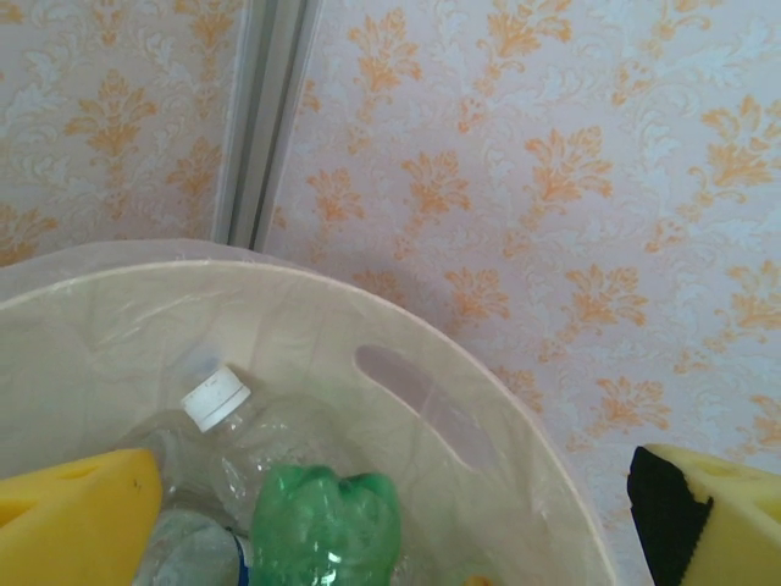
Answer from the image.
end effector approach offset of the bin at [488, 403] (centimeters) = 11.0
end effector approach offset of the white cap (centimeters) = 12.8
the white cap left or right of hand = left
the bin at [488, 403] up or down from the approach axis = down
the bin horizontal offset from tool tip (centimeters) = right by 4.6
